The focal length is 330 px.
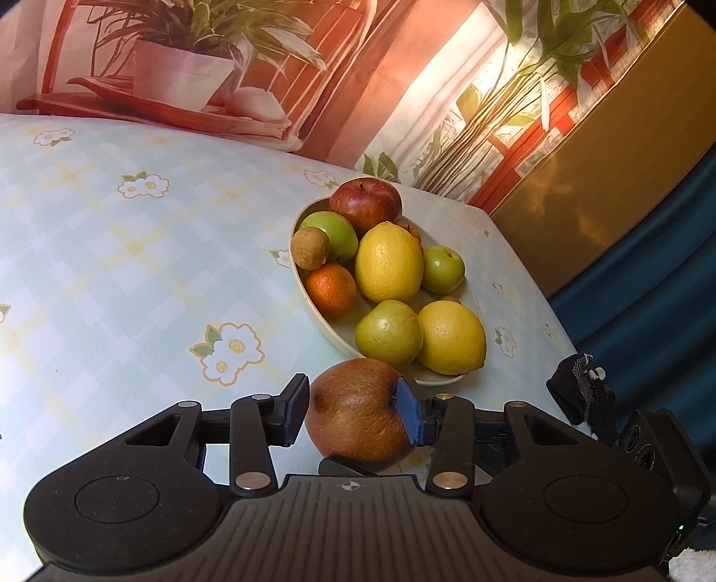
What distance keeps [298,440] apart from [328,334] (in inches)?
2.72

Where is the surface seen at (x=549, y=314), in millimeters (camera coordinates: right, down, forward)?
(334, 21, 488)

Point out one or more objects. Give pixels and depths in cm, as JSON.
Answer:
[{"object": "brown apple", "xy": [354, 417], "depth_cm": 13.5}, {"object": "small brown fruit", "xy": [310, 249], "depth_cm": 21.2}, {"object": "pale checked tablecloth", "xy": [134, 269], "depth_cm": 18.5}, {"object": "white oval bowl", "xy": [299, 282], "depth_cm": 21.4}, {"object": "red apple", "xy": [365, 204], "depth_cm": 26.2}]

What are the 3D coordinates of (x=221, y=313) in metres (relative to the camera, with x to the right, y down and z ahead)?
(-0.082, 0.008, 0.203)

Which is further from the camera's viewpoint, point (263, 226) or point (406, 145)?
point (406, 145)

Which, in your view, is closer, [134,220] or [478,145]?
[134,220]

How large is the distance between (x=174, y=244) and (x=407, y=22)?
0.41 m

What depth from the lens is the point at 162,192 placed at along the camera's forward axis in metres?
0.23

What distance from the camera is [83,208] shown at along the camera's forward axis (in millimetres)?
183

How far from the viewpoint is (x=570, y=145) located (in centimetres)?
56.6

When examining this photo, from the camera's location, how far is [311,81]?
38.4 cm

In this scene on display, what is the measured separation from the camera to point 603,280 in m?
0.68

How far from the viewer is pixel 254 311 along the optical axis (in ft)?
0.71

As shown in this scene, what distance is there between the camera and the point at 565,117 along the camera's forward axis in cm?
51.5

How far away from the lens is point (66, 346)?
13.4 centimetres

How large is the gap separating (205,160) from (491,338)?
1.153 feet

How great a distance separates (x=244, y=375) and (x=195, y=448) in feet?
0.38

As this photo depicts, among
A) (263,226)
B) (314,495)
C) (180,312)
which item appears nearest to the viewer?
(314,495)
